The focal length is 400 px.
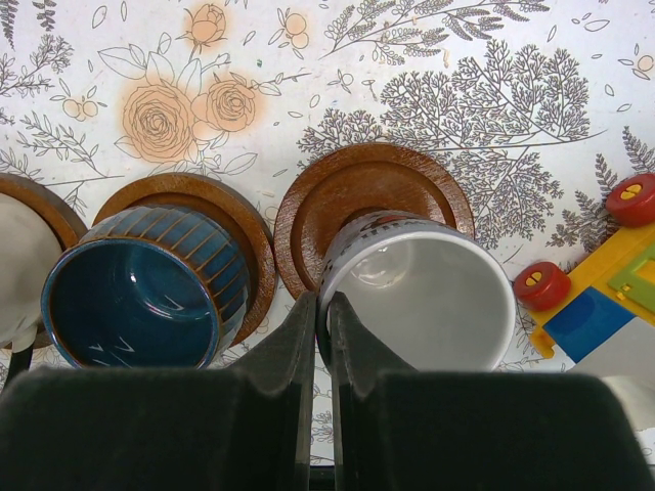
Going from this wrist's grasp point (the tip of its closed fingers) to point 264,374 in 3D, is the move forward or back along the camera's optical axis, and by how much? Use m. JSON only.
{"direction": "back", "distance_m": 0.074}

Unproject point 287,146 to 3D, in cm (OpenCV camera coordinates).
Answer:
(-2.2, -5.6, 21.7)

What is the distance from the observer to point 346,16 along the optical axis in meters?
0.197

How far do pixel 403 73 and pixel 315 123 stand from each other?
51mm

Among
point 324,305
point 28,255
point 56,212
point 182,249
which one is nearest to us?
point 324,305

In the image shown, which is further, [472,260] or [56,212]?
[56,212]

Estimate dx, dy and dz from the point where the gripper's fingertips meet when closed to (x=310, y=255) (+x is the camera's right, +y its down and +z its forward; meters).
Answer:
(-0.008, -0.016, 0.076)

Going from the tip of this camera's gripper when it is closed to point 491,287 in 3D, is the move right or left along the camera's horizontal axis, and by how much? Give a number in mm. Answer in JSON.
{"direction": "right", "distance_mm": 58}

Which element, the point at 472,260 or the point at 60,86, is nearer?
the point at 472,260

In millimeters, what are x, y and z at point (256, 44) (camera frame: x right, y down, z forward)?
(-36, -104, 203)

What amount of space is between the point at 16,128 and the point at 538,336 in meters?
0.313

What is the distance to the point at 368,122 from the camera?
0.212 meters

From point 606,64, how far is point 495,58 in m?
0.055

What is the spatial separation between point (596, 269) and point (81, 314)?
0.257 m

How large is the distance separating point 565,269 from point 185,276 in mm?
218

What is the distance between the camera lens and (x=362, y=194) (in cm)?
21.5

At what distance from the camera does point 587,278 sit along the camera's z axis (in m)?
0.207

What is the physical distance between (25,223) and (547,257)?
286mm

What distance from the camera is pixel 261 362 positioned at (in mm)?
82

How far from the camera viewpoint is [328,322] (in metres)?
0.127

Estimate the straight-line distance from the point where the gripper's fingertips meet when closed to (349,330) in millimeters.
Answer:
47

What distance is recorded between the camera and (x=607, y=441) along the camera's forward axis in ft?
0.100

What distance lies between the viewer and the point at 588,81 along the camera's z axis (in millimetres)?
201

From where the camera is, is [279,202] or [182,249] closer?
[182,249]

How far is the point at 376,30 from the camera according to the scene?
198 millimetres

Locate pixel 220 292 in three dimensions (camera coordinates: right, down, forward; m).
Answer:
(-0.047, 0.018, 0.175)

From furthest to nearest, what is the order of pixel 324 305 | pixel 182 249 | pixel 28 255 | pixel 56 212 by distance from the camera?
pixel 56 212
pixel 28 255
pixel 182 249
pixel 324 305
